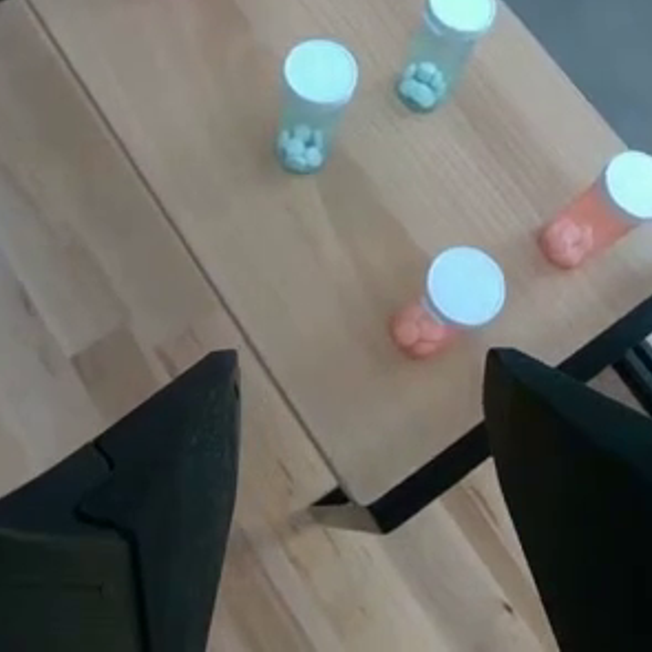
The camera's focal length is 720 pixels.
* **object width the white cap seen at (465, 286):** 26 millimeters
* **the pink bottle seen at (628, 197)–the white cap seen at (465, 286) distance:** 72 millimeters
